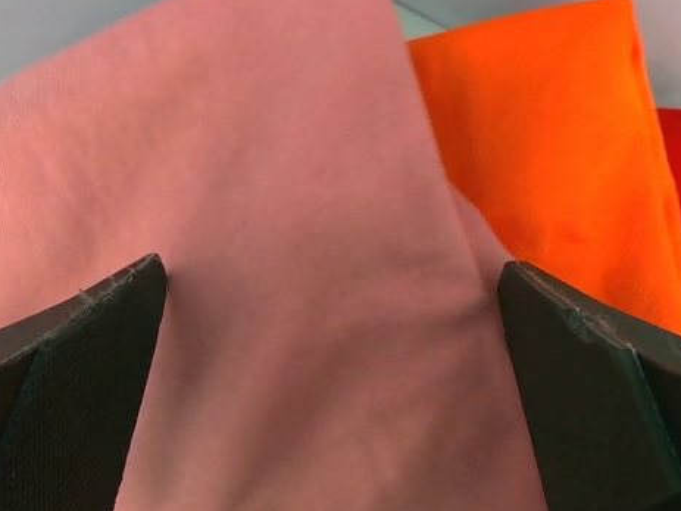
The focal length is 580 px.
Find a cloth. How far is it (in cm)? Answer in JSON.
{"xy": [542, 105], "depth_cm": 16.4}
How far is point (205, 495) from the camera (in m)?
0.14
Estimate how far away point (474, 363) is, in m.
0.14
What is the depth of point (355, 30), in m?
0.15
